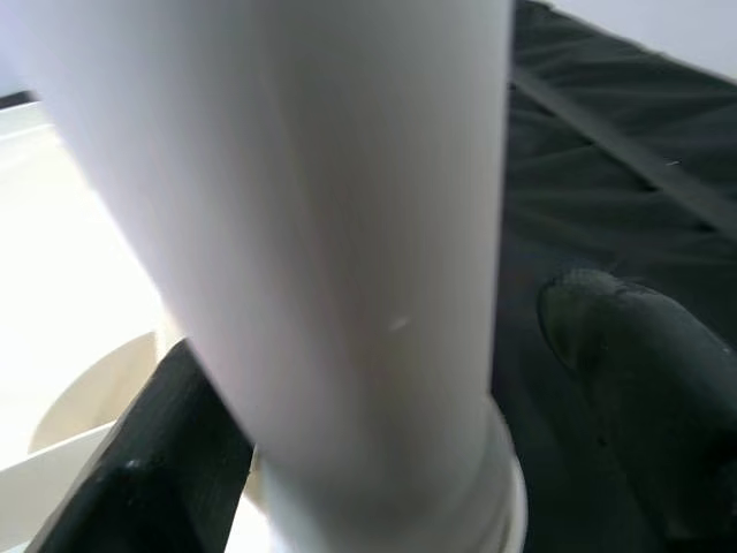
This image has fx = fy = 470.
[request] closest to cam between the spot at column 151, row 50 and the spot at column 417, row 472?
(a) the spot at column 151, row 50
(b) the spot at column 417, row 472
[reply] a
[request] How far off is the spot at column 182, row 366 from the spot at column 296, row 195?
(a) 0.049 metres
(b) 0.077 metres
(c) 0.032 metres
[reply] c
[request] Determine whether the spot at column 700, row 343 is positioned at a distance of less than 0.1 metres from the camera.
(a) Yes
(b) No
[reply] a
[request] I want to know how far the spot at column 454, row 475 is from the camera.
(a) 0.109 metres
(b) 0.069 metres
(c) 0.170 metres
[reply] b
